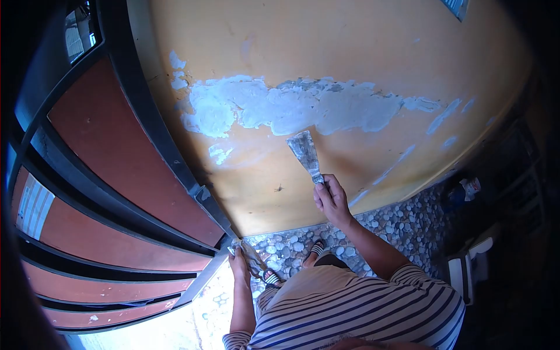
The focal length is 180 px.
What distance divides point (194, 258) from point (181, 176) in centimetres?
49.7

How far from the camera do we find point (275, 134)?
0.384 metres

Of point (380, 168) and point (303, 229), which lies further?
point (303, 229)

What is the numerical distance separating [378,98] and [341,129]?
0.399ft

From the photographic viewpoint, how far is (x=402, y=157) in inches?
24.53

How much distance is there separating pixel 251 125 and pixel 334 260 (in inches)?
30.96

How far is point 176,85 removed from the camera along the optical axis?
21.8 centimetres

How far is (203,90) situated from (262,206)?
0.632 meters

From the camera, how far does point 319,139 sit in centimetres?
43.3

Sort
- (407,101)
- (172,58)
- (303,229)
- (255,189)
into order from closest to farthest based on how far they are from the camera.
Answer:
(172,58) < (407,101) < (255,189) < (303,229)

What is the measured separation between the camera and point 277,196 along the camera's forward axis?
719mm

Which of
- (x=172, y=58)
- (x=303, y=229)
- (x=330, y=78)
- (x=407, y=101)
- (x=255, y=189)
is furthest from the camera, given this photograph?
(x=303, y=229)

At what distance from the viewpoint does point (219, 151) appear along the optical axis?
0.396 metres

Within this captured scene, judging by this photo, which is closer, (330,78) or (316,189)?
(330,78)

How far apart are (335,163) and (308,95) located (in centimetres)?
30.7

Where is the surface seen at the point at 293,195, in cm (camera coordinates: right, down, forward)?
(4.1, 8.9, 73.9)

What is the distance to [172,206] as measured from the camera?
35.2 centimetres

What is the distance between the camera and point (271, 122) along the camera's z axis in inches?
13.83

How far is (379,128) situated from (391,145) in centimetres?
14.3

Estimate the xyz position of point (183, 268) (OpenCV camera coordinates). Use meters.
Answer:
(-0.418, 0.390, 0.584)

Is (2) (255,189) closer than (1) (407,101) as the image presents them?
No

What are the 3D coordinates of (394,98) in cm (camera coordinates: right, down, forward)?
(25.4, -17.5, 33.0)

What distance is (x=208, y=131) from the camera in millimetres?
331
